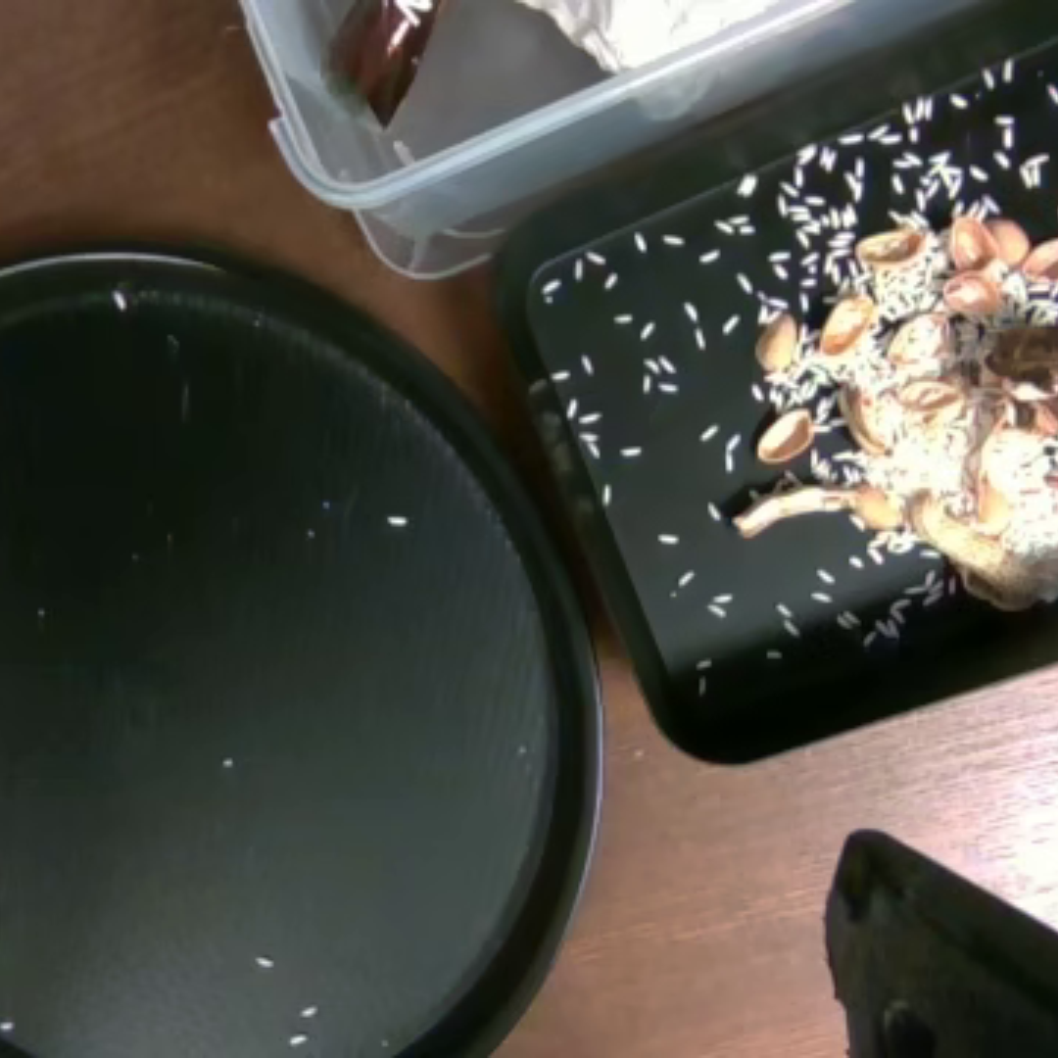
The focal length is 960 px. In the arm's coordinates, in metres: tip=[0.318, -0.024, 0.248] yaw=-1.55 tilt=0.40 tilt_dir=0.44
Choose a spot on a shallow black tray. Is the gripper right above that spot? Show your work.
Shallow black tray: at (745, 703)
Going straight down, the gripper lands at: (530, 581)
Gap right in the image ≈ 0.075 m
Gap up in the image ≈ -0.042 m
Image right, in the arm's axes = (cos(yaw), sin(yaw)) = (cos(-1.55), sin(-1.55)) = (0.021, -1.000)
Image up, in the arm's axes = (-sin(yaw), cos(yaw)) = (1.000, 0.021)
Move = gap right × image right + gap up × image up = 0.075 × (0.021, -1.000) + (-0.042) × (1.000, 0.021) = (-0.040, -0.076) m
Goal = tip + move = (0.318, -0.024) + (-0.040, -0.076) = (0.278, -0.100) m
Length of the move = √((-0.040)² + (-0.076)²) = 0.086 m
Lined up (within 0.02 m)? 0.086 ≥ 0.02, so no
